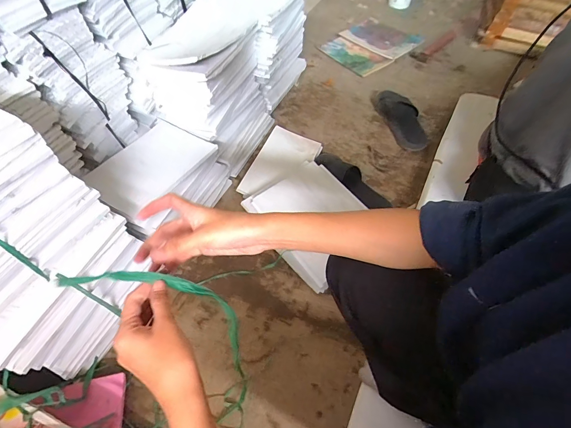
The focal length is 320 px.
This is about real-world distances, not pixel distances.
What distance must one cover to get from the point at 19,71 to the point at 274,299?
25.60 inches

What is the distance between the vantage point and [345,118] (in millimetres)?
1091

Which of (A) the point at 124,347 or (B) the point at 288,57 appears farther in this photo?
(B) the point at 288,57

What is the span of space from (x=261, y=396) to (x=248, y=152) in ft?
2.13

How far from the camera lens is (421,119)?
3.522ft

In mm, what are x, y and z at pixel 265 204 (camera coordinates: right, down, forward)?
(-48, -25, 781)

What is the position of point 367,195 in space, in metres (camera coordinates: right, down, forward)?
(0.222, -0.050, 0.858)

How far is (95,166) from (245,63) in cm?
47.2

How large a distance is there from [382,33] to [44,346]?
163.1 cm

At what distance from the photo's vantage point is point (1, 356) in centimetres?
46.4

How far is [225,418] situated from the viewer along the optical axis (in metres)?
0.59

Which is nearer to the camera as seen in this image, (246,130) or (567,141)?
(567,141)

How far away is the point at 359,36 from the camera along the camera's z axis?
54.32 inches

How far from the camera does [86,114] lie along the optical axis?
0.69 metres

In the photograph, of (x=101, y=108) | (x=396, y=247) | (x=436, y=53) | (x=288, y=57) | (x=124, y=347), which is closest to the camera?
(x=124, y=347)

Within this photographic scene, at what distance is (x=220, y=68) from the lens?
0.72 metres

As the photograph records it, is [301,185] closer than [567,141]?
No

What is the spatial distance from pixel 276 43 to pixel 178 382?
34.05 inches

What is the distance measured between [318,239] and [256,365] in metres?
0.43

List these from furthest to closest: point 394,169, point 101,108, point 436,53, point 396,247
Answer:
1. point 436,53
2. point 394,169
3. point 101,108
4. point 396,247

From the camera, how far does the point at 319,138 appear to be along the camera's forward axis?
1011 millimetres

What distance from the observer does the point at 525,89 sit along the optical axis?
0.64 metres

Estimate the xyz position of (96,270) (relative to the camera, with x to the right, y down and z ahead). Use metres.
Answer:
(-0.346, 0.103, 0.583)
